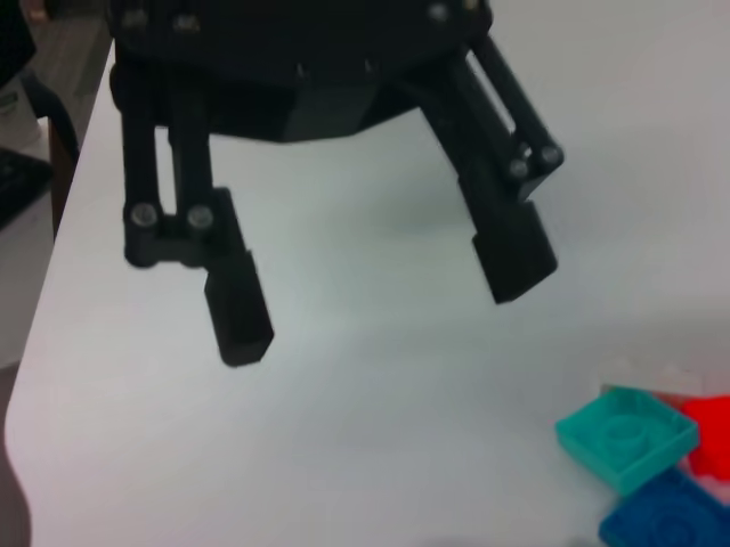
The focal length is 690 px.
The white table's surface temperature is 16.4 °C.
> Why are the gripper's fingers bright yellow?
They aren't yellow; they're black.
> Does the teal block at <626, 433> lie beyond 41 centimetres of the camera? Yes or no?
No
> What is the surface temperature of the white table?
16.4 °C
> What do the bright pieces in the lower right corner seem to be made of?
They look like they are made of plastic.
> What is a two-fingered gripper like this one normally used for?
It is used for grasping and moving objects.
